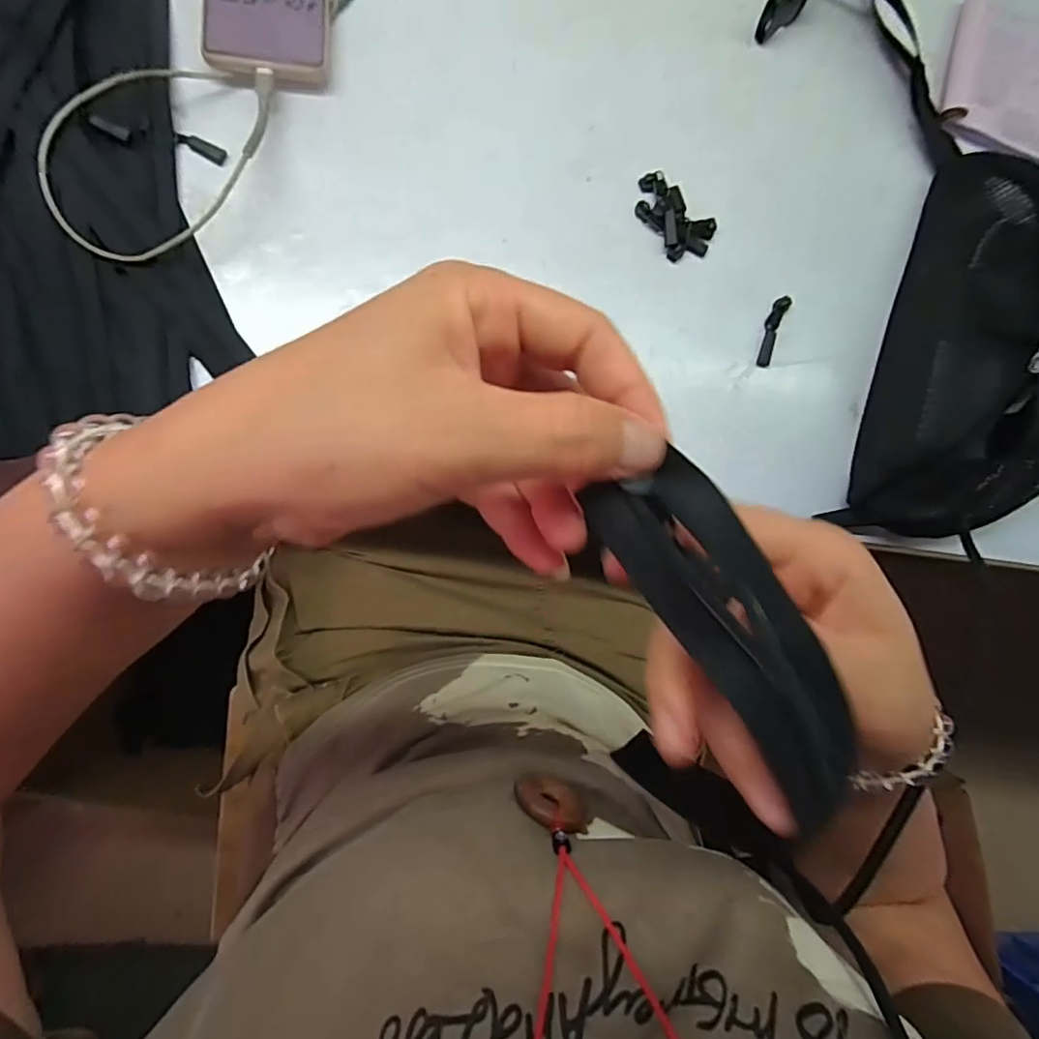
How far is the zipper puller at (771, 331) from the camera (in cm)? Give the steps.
Edges: (784, 295), (758, 367)
Physical size ≈ 5.6 cm
Apparent size = √((784 − 758)² + (367 − 295)²) = 77 px
Focal length ≈ 570 px
Depth = focal length × physical size ÷ apparent size = 570 × 5.6 ÷ 77 = 41.5 cm
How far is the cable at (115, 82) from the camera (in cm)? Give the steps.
Edges: (37, 148), (259, 148)
Physical size ≈ 13.9 cm
Apparent size = 259 − 37 = 222 px
Depth = focal length × physical size ÷ apparent size = 570 × 13.9 ÷ 222 = 35.7 cm
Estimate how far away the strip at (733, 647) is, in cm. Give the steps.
Edges: (599, 481), (833, 816)
Physical size ≈ 11.4 cm
Apparent size = √((833 − 599)² + (816 − 481)²) = 409 px
Depth = focal length × physical size ÷ apparent size = 570 × 11.4 ÷ 409 = 15.9 cm
